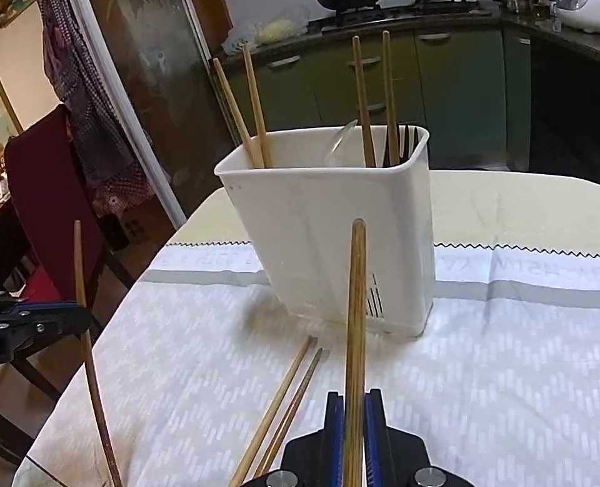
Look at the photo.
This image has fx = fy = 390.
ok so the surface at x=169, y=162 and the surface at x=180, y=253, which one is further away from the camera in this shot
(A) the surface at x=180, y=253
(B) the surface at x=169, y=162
(B)
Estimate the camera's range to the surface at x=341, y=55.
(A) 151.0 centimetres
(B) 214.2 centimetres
(A)
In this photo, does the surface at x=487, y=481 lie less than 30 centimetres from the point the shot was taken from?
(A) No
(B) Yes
(B)
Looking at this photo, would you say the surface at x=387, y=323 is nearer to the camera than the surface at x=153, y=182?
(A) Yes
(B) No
(A)
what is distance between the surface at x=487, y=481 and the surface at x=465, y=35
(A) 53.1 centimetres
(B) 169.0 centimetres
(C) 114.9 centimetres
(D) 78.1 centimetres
(B)
